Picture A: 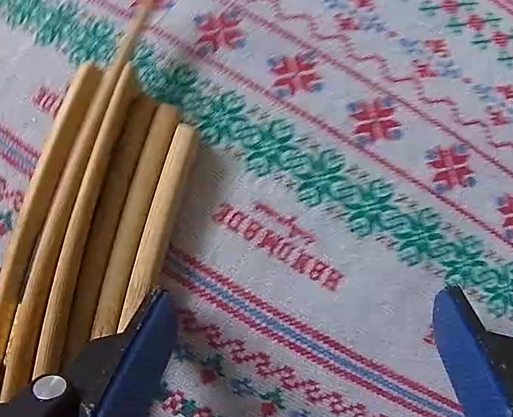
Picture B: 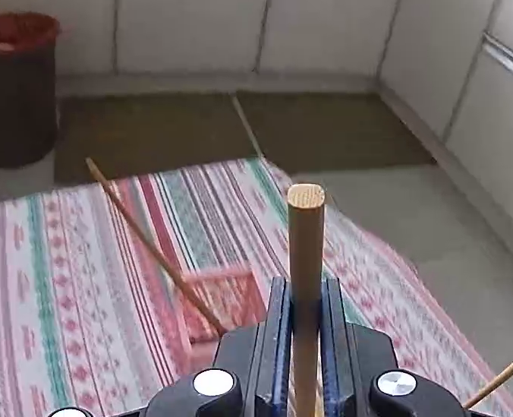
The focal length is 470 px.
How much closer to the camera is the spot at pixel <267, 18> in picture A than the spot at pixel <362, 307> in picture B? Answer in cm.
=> 35.9
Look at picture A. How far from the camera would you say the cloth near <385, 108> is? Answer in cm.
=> 14.0
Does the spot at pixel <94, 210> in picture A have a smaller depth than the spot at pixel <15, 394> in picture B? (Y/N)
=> Y
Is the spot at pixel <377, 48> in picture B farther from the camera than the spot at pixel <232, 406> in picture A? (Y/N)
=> Y
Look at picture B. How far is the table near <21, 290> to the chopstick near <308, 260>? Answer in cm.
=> 44.4
